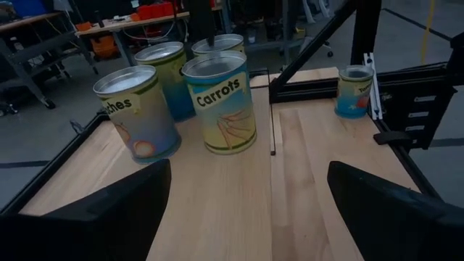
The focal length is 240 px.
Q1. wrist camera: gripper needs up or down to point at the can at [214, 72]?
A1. up

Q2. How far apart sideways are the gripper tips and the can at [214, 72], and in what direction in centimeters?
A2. left by 3.0

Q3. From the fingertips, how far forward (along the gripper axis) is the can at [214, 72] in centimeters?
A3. 14.6

